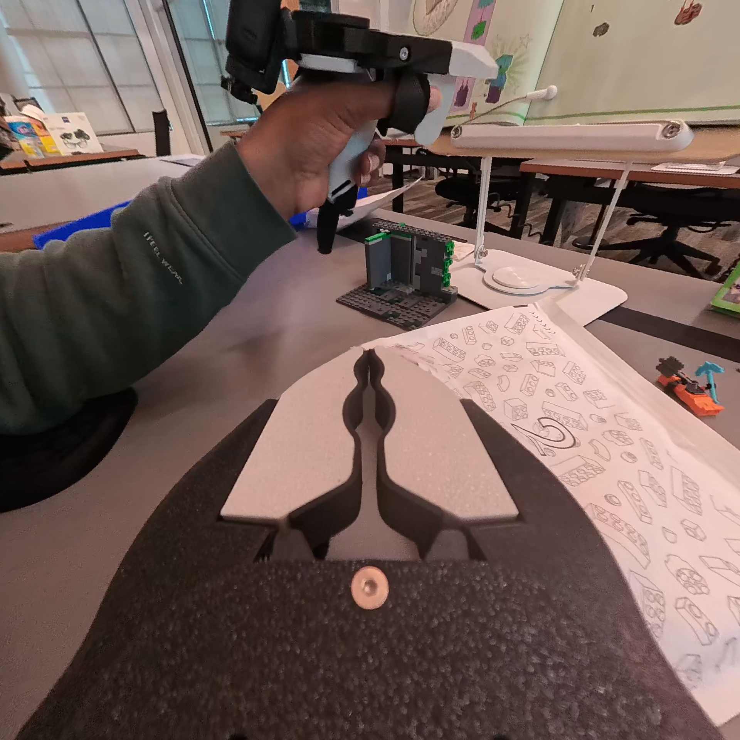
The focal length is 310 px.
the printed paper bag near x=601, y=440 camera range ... 201 millimeters.
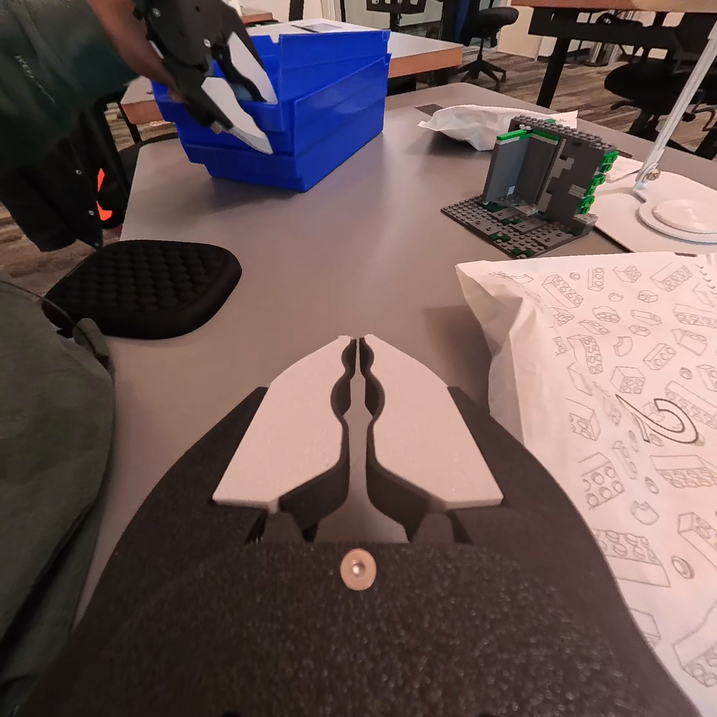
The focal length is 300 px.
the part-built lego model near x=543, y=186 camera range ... 326 millimeters.
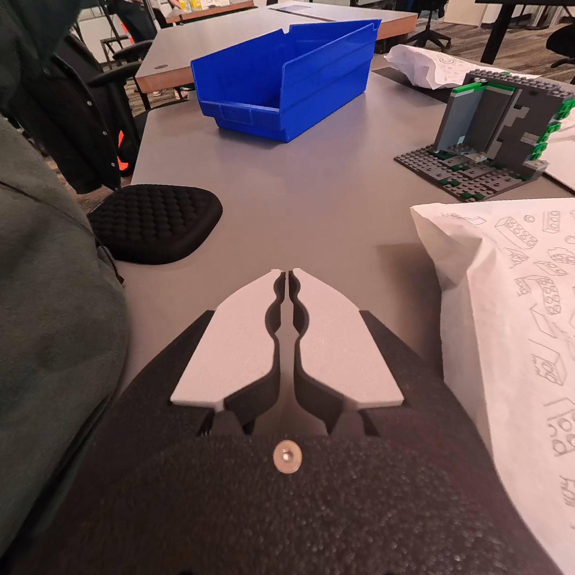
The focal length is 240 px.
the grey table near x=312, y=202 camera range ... 298 millimeters.
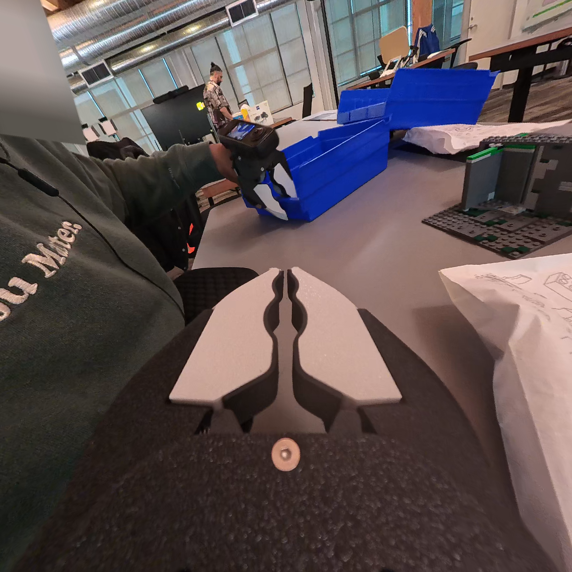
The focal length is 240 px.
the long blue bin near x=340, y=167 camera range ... 450 millimeters.
